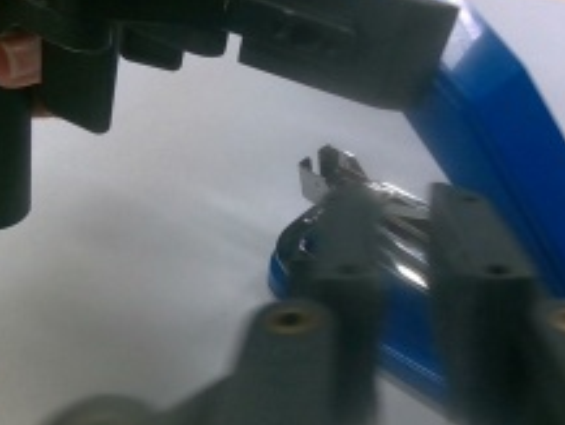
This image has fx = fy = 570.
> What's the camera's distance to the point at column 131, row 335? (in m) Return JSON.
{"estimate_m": 0.201}
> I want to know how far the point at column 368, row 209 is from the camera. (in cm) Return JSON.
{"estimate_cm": 9.7}
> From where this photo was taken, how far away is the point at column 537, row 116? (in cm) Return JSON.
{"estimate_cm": 12.3}
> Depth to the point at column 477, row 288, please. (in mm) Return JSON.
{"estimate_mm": 73}
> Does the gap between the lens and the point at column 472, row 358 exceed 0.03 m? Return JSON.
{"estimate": true}
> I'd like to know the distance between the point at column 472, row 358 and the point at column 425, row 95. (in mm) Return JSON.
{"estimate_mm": 65}
